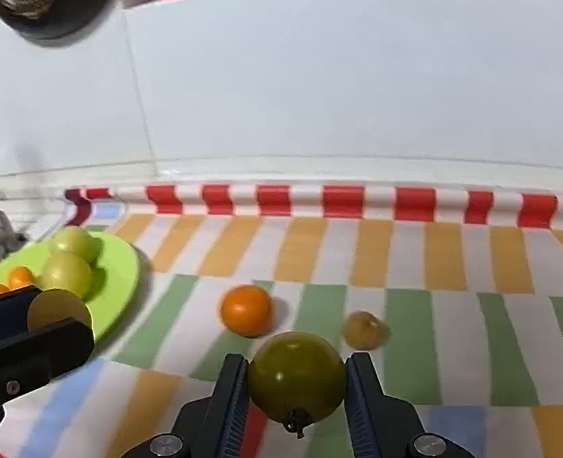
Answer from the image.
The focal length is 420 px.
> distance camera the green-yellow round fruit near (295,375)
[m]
0.107m or so.
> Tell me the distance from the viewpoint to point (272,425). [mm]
Its depth is about 246mm.
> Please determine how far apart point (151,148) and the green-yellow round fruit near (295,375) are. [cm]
I get 43.3cm.
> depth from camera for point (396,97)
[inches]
I'd say 15.4in.
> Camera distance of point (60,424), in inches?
9.9in, roughly.
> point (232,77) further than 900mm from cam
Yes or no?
no
